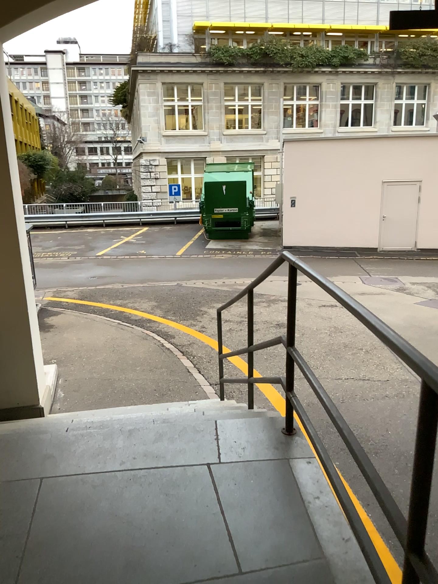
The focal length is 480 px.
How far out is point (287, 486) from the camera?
211 centimetres

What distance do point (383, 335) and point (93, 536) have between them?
1379mm

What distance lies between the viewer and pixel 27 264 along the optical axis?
424 cm

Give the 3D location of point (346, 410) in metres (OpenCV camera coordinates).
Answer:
(1.21, 1.18, 4.57)

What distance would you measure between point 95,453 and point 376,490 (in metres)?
1.52

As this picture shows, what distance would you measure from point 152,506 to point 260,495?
0.45 m

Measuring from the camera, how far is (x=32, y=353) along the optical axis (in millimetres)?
4281

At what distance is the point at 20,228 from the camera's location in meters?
4.12

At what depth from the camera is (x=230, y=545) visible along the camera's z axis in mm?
1771

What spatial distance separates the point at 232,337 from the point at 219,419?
216 centimetres

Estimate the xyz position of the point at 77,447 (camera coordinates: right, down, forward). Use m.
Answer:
(-0.70, 0.81, 2.42)

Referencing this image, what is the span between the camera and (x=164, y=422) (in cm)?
267

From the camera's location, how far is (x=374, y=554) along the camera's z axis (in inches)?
58.9

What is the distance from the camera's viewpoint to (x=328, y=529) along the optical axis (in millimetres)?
1833

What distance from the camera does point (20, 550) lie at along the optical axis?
1774mm

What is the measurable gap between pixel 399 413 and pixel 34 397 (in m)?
3.38

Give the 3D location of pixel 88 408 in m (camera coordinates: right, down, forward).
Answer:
(-1.10, 1.05, 4.14)
